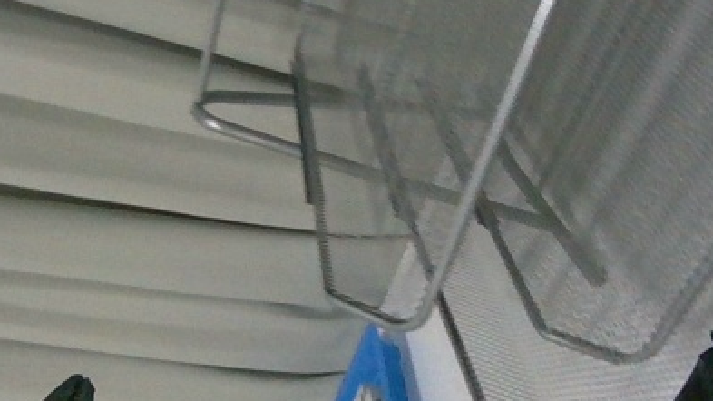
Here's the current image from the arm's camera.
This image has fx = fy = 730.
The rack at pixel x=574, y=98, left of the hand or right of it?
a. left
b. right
b
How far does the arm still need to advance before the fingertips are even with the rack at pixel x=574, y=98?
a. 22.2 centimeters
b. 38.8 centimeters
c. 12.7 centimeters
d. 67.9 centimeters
b
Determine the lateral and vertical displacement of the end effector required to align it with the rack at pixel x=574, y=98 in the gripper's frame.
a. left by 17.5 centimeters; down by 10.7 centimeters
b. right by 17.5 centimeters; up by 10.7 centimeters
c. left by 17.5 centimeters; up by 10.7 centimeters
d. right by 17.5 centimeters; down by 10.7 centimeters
d
